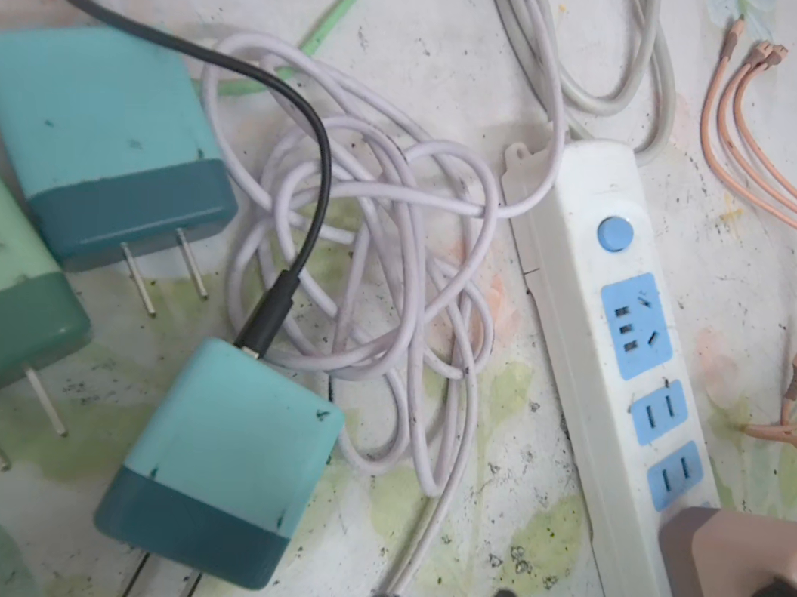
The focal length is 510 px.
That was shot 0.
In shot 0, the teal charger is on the left.
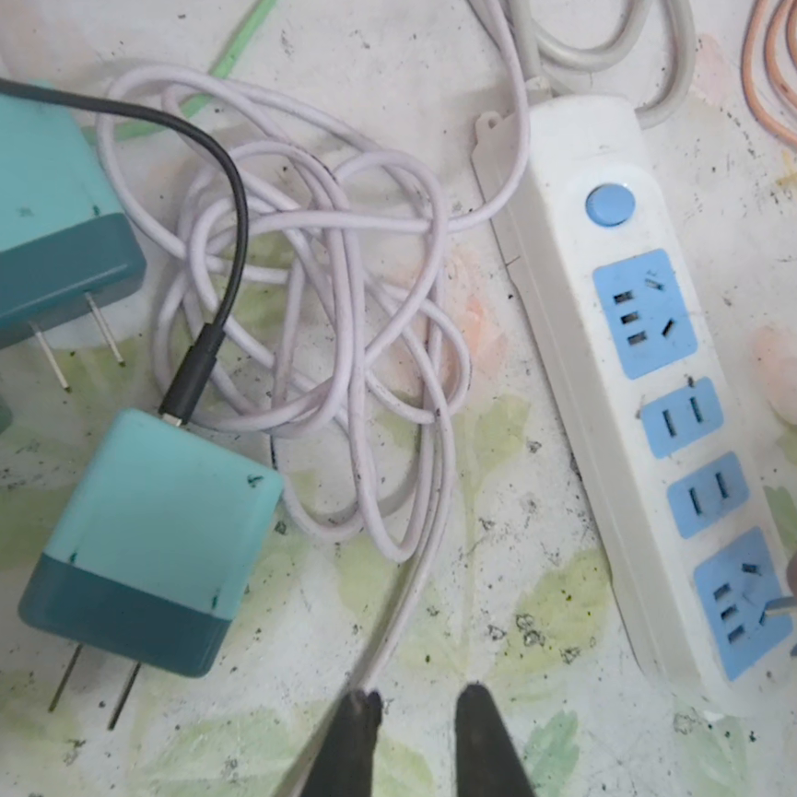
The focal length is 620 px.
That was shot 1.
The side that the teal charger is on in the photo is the left.
